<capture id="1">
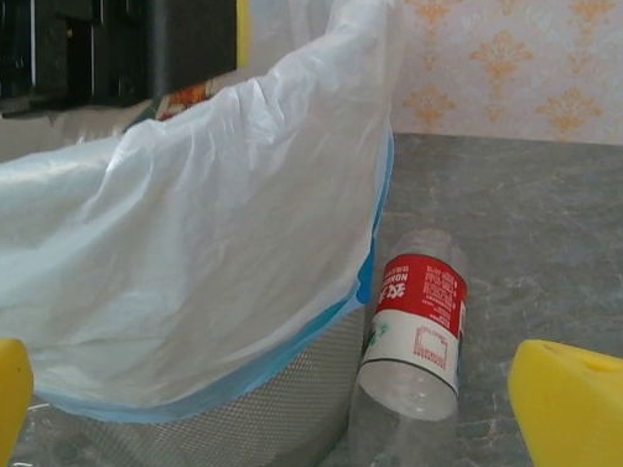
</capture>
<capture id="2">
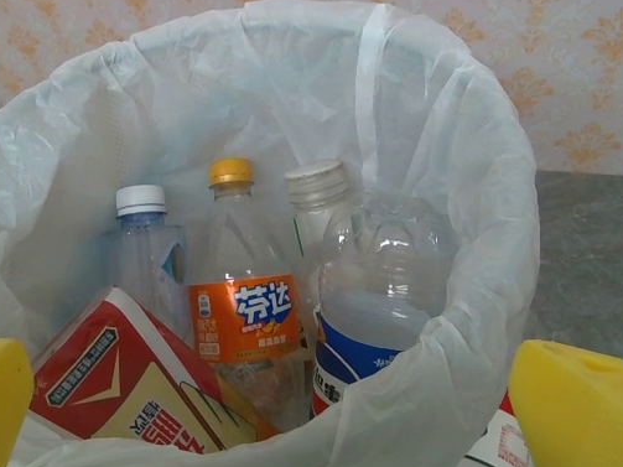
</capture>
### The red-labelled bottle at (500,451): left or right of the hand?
From what I can see, right.

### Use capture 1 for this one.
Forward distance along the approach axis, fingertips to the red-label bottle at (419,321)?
Approximately 7 inches.

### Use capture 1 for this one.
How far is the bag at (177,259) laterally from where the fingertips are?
Roughly 1 inch left.

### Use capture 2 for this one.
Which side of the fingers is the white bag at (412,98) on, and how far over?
I'd say 3 inches right.

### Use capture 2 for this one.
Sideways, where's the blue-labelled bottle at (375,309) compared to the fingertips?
2 inches right, approximately.

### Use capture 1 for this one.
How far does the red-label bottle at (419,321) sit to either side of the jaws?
4 inches right to line up with the red-label bottle at (419,321).

